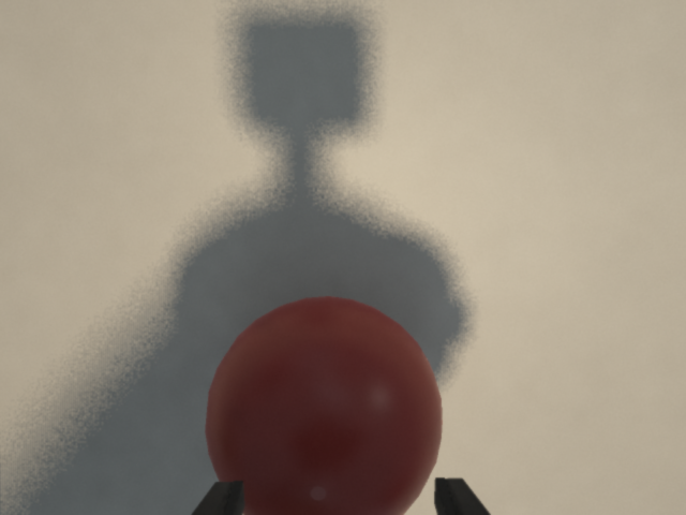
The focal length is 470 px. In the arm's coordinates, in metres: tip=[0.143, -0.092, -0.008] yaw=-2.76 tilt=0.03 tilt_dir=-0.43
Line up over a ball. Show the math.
Ball: pixel (325, 412)
Going straight down, the gripper lands at: (340, 427)
Offset right in the image ≈ -0.003 m
Offset up in the image ≈ 0.003 m
Image right, in the arm's axes = (cos(yaw), sin(yaw)) = (cos(-2.76), sin(-2.76)) = (-0.928, -0.372)
Image up, in the arm's axes = (-sin(yaw), cos(yaw)) = (0.372, -0.928)
Move = offset right × image right + offset up × image up = -0.003 × (-0.928, -0.372) + 0.003 × (0.372, -0.928) = (0.004, -0.002) m
Goal = tip + move = (0.143, -0.092) + (0.004, -0.002) = (0.147, -0.094) m
Distance to move = √(0.004² + (-0.002)²) = 0.004 m
Lined up before the move (within 0.02 m)? 0.004 < 0.02, so yes
